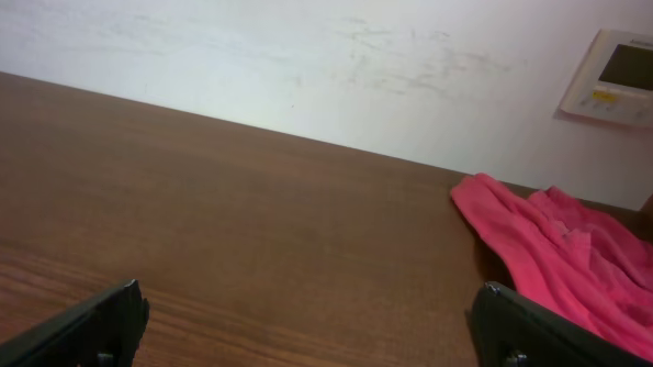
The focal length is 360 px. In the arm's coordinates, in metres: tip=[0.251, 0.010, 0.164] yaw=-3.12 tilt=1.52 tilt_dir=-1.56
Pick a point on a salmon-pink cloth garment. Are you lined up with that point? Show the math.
Salmon-pink cloth garment: pixel (586, 269)
Where the gripper would land if lowered straight down: below the image
Error right in the image ≈ 0.320 m
Error up in the image ≈ 0.213 m
Image right, in the arm's axes = (cos(yaw), sin(yaw)) = (cos(-3.12), sin(-3.12)) = (-1.000, -0.022)
Image up, in the arm's axes = (-sin(yaw), cos(yaw)) = (0.022, -1.000)
Move = error right × image right + error up × image up = 0.320 × (-1.000, -0.022) + 0.213 × (0.022, -1.000) = (-0.315, -0.220) m
Target = tip + move = (0.251, 0.010) + (-0.315, -0.220) = (-0.064, -0.210) m
Length of the move = √((-0.315)² + (-0.220)²) = 0.384 m
Lined up (within 0.02 m)? 0.384 ≥ 0.02, so no
